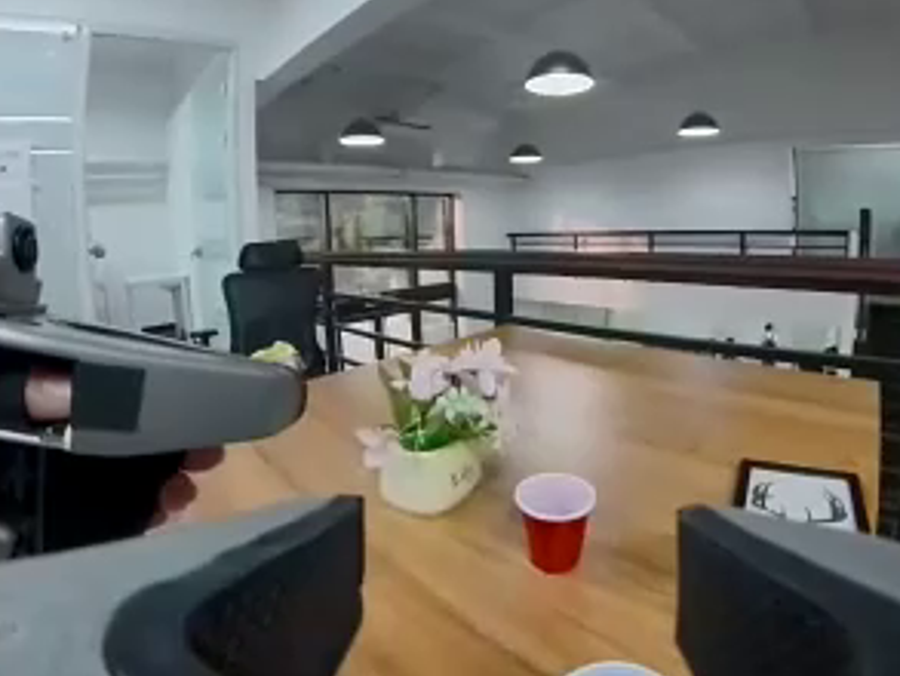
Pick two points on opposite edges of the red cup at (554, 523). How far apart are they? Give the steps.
Real size ≈ 9.5 cm
Opposite edges: (554, 474), (554, 573)
Size in pixels = 573 - 474 = 99 px
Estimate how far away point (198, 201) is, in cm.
327.7
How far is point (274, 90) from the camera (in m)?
3.015
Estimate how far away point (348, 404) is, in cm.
83.2
